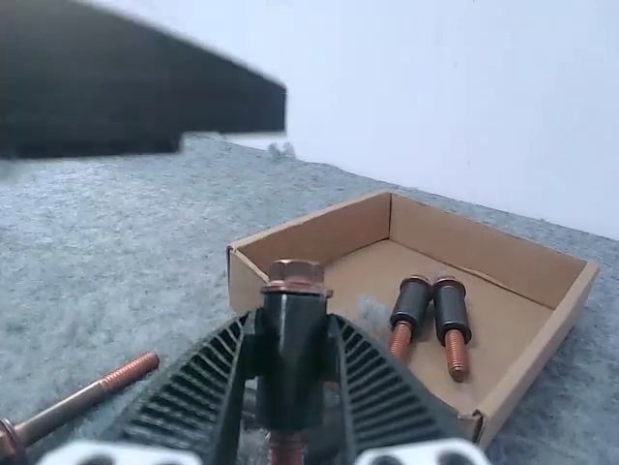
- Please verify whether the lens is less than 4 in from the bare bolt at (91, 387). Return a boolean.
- false
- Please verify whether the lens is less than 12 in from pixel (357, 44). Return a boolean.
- false
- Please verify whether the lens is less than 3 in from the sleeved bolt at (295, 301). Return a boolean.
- false
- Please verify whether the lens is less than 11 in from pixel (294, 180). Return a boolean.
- false
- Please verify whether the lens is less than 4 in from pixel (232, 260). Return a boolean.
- false
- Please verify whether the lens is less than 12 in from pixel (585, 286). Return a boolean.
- true
